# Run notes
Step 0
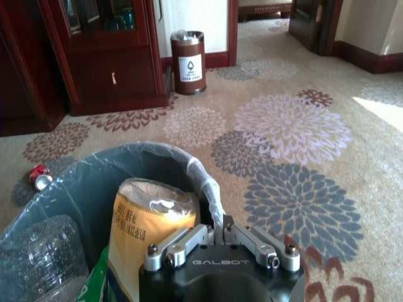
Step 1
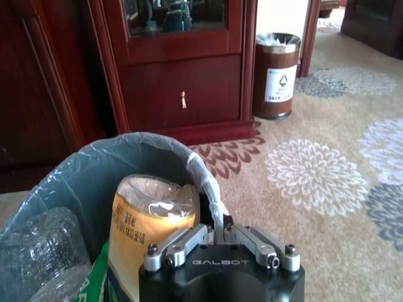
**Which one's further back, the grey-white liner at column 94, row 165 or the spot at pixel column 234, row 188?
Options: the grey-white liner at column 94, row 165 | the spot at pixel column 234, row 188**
the spot at pixel column 234, row 188

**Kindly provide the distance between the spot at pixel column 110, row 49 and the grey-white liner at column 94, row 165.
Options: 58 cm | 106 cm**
58 cm

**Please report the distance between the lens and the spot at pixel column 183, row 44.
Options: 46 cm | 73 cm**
73 cm

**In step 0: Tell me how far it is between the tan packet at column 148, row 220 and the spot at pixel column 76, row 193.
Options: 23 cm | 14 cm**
14 cm

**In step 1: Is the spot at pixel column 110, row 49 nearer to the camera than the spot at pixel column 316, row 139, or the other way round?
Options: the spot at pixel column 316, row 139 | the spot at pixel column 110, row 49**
the spot at pixel column 110, row 49

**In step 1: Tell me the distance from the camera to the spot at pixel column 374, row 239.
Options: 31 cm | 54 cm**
54 cm

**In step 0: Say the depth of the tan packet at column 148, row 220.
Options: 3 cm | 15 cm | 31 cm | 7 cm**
15 cm

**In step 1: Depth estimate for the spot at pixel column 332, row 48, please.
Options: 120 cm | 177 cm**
177 cm

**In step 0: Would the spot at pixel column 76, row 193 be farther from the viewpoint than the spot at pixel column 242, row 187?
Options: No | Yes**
No

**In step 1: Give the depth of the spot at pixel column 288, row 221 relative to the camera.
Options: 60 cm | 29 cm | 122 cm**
60 cm

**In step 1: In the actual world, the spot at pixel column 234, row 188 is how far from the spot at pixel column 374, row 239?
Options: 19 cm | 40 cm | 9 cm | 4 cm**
40 cm

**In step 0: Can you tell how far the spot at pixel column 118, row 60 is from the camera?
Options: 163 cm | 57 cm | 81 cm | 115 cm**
115 cm

